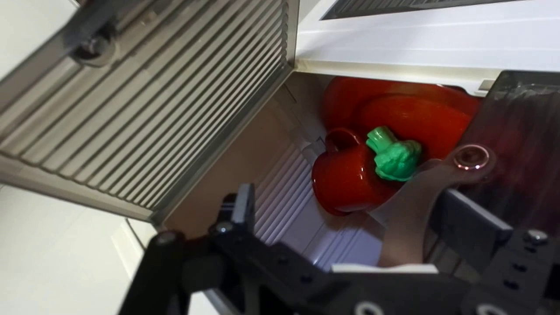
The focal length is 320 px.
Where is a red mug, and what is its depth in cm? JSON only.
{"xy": [351, 190], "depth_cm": 37.8}
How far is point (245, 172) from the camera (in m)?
0.371
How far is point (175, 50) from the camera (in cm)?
17.5
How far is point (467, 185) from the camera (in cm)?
15.1
